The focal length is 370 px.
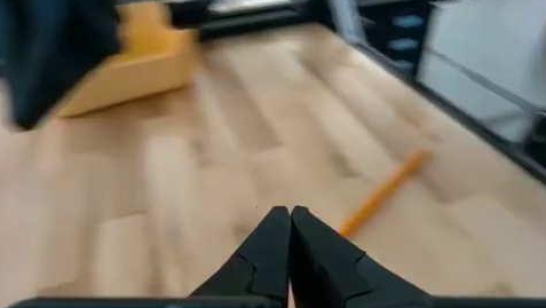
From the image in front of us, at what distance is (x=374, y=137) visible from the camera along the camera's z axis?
37.7cm

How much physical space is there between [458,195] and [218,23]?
0.460 meters

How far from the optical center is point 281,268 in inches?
2.66

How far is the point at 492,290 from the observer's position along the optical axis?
238 mm

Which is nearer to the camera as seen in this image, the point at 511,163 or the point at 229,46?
the point at 511,163

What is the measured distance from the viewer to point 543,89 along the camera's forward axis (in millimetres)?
1952

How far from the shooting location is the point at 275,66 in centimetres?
51.5

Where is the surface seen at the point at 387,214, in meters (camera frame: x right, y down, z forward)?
(0.089, 0.048, 0.293)

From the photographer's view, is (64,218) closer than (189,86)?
Yes

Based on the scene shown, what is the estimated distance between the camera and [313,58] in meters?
0.533

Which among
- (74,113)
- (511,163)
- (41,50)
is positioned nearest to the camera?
(41,50)

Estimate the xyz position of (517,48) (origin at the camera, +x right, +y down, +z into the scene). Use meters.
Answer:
(1.532, -0.659, 2.369)

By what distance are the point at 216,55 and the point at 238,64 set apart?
49mm

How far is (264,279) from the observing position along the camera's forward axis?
6.3 cm

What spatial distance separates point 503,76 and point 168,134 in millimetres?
2219

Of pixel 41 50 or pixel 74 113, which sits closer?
pixel 41 50

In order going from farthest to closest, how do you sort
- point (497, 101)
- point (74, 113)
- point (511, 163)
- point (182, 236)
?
1. point (497, 101)
2. point (74, 113)
3. point (511, 163)
4. point (182, 236)

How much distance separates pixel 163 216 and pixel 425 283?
198mm

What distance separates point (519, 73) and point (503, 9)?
3.761ft

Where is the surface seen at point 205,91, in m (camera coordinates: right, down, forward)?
(-0.085, -0.079, 0.466)

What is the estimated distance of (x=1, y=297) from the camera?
23.9cm

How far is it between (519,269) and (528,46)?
2.697 metres

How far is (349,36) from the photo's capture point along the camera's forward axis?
576 mm
